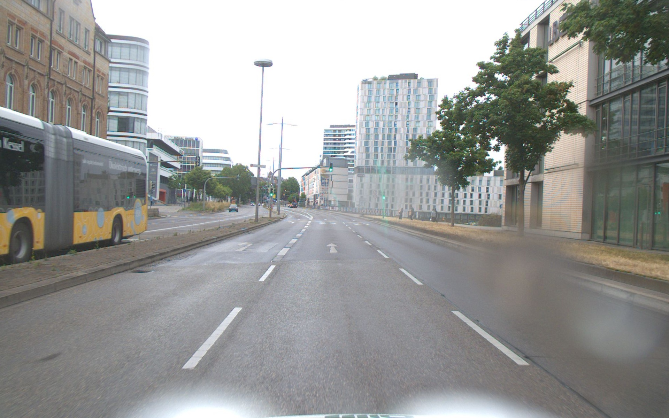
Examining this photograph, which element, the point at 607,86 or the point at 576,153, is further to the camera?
the point at 576,153

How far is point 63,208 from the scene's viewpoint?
47.8 feet

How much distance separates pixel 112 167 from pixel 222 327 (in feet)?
41.0

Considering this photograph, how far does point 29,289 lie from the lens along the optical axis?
8712mm

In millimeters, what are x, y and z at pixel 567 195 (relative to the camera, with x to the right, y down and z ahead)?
(14063, -565, 34822)

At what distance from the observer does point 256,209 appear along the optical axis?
4448 cm

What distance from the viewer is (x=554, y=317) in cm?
818

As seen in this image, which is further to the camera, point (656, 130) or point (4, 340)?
point (656, 130)

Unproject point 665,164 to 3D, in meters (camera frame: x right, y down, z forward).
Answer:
(15.13, -1.83, 26.15)

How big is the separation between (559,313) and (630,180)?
2399 centimetres

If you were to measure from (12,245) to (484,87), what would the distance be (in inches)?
892

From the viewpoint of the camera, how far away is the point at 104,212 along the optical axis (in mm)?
17212

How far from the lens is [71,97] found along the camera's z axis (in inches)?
1791

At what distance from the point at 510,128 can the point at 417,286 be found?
65.5 ft

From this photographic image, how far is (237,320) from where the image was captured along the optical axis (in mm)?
7658

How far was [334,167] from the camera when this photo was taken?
6144cm

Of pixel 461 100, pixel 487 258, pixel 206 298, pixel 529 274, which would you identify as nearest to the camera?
pixel 206 298

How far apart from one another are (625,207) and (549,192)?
8440 millimetres

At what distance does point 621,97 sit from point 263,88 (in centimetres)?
2596

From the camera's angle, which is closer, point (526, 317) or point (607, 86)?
point (526, 317)

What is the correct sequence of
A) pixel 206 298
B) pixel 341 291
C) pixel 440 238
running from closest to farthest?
pixel 206 298
pixel 341 291
pixel 440 238

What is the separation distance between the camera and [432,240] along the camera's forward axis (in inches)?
1086

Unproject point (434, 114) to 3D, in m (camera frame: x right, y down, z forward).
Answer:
(7.38, -6.81, 43.82)
